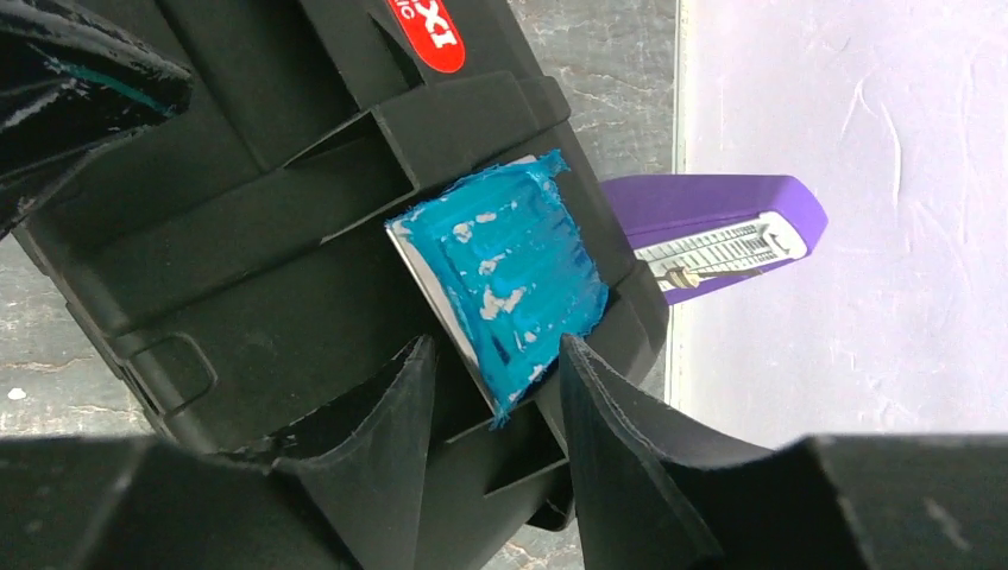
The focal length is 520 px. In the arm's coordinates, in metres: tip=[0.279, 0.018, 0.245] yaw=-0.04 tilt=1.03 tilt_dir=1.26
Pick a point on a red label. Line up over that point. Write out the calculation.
Red label: pixel (432, 48)
Where the gripper would land: (491, 345)
Offset right in the image ≈ -0.011 m
Offset up in the image ≈ 0.106 m
Image right, in the arm's axes = (cos(yaw), sin(yaw)) = (cos(-0.04), sin(-0.04)) = (0.999, -0.040)
Image up, in the arm's axes = (-sin(yaw), cos(yaw)) = (0.040, 0.999)
Move = offset right × image right + offset up × image up = -0.011 × (0.999, -0.040) + 0.106 × (0.040, 0.999) = (-0.007, 0.106) m
Goal = tip + move = (0.279, 0.018) + (-0.007, 0.106) = (0.272, 0.124) m
Length of the move = √((-0.007)² + 0.106²) = 0.106 m
Lined up to begin with (within 0.02 m)? 0.106 ≥ 0.02, so no
